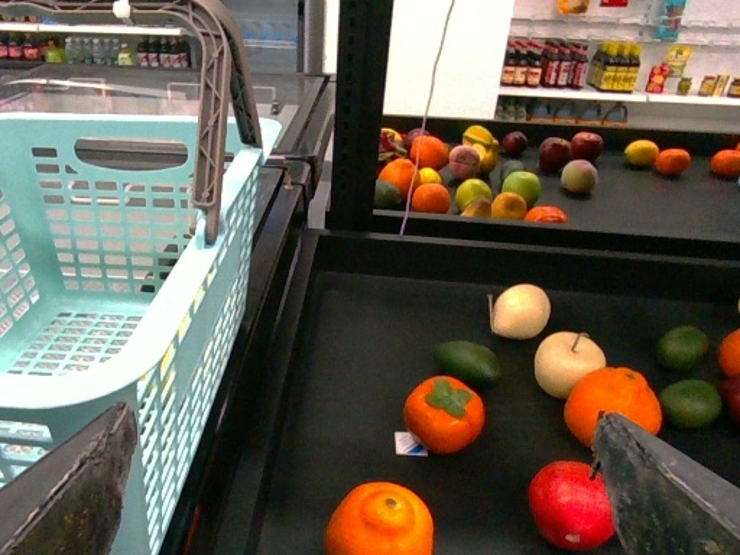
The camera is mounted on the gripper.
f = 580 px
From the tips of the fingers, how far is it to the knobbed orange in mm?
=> 392mm
